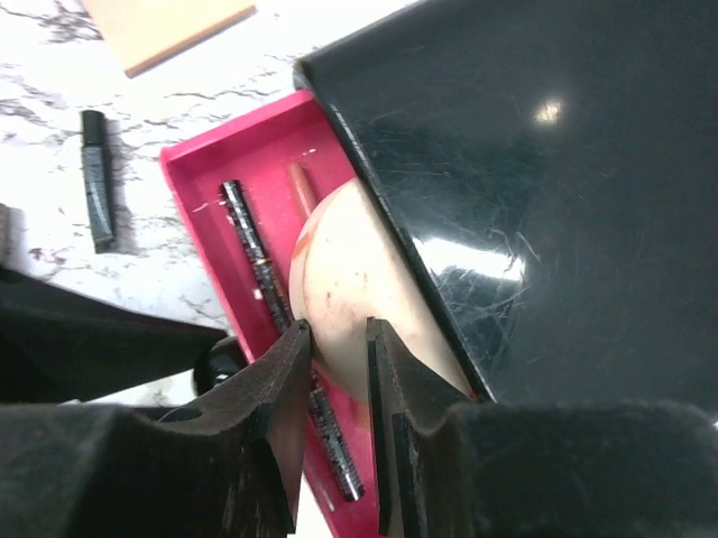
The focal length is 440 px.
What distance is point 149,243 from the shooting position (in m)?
0.316

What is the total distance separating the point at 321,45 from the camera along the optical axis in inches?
12.92

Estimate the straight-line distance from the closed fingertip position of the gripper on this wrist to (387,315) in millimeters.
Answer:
15

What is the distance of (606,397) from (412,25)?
14.0cm

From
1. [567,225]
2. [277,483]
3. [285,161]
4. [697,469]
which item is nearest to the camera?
[697,469]

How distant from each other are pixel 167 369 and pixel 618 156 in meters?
0.181

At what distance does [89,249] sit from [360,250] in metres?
0.257

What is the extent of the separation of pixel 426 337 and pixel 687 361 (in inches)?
3.39

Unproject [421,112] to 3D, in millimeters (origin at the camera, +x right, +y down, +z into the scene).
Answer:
(19, -52, 142)

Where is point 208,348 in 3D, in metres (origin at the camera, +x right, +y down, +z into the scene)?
(-0.059, 0.029, 0.169)

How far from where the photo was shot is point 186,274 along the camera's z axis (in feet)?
1.041

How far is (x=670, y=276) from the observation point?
0.144m

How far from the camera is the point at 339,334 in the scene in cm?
14.5

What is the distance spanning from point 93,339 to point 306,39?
27.2cm

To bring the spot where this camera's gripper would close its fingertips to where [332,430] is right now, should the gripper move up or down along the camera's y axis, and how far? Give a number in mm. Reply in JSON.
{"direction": "down", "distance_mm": 46}

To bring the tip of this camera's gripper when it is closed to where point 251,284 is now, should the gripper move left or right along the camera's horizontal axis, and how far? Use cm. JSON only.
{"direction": "left", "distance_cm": 3.9}

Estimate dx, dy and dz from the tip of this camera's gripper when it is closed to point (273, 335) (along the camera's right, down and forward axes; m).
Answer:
(-0.031, 0.006, 0.031)

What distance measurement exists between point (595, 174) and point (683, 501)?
0.135 m

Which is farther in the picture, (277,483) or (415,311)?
(415,311)

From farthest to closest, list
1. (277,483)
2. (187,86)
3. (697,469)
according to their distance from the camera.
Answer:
(187,86) → (277,483) → (697,469)

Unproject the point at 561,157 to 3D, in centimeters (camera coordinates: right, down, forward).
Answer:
(6.5, -3.8, 14.3)

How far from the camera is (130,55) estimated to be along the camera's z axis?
309 mm

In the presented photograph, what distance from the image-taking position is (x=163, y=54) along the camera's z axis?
313mm

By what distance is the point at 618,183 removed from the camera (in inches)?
5.67

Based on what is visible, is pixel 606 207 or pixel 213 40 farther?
pixel 213 40

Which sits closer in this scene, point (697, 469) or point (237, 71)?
point (697, 469)

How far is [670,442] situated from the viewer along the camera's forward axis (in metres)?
0.032
